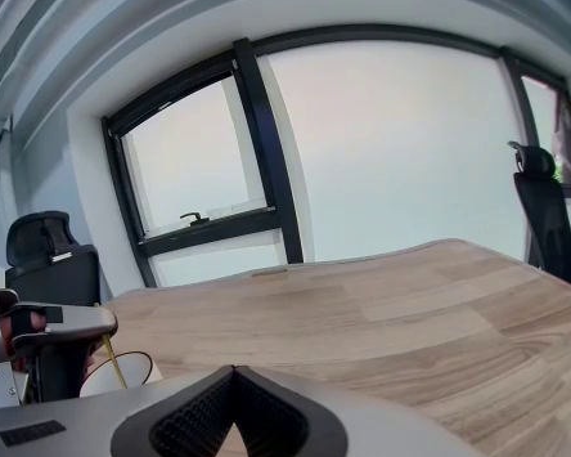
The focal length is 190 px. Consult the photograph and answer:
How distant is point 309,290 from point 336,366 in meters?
0.229

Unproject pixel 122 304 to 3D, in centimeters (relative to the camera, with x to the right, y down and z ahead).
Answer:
(-57.9, 25.6, 51.0)

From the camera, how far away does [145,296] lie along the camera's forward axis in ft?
1.833

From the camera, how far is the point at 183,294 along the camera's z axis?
528 mm

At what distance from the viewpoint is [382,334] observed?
25.1 centimetres

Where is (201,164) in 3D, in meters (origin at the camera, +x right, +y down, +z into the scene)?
(-0.421, -0.349, 0.953)

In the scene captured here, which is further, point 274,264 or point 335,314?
point 274,264

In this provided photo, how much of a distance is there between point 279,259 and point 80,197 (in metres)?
1.065

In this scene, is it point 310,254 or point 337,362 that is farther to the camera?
point 310,254

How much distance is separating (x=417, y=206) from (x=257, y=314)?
956 mm

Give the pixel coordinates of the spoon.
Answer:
(116, 366)

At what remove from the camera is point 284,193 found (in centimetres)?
86.2

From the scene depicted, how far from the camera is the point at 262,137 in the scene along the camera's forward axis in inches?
32.95

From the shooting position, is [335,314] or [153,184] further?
[153,184]

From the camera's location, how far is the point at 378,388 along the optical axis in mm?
165

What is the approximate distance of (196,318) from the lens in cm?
36.8

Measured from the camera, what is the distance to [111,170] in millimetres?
864

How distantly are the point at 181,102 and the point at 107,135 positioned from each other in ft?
1.627
